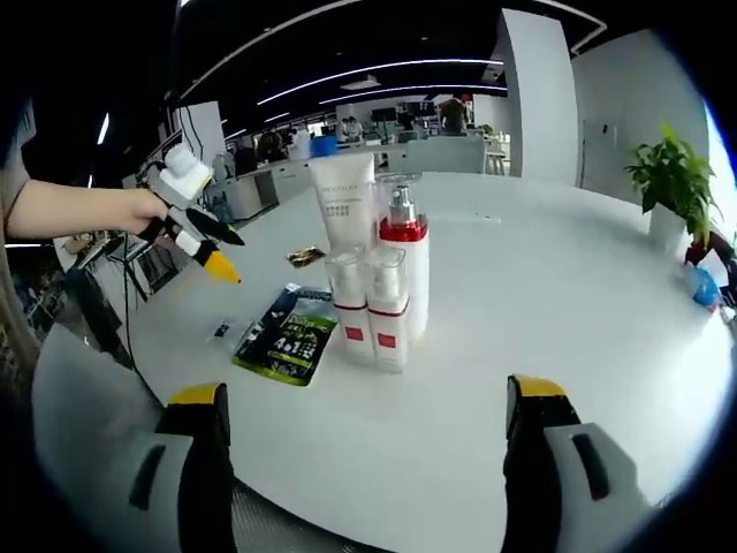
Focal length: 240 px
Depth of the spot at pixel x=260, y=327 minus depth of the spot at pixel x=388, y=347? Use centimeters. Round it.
About 9 cm further away.
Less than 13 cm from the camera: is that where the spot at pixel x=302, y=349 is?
no
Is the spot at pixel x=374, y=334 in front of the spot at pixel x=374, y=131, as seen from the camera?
yes
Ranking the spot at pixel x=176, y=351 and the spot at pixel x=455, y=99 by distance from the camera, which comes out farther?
The spot at pixel x=455, y=99.
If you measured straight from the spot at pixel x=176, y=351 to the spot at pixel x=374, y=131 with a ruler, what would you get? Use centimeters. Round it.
approx 548 cm
